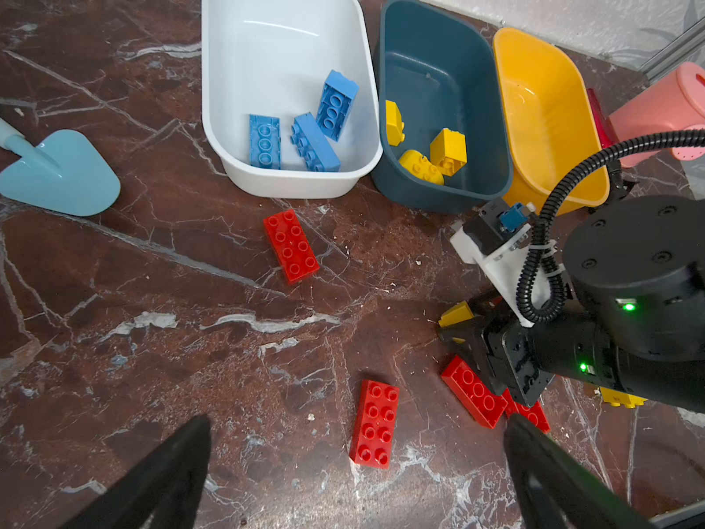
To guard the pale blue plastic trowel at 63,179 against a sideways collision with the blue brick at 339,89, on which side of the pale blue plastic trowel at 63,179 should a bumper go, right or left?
Right.

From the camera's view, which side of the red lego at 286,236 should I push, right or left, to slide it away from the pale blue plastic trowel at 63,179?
Left.

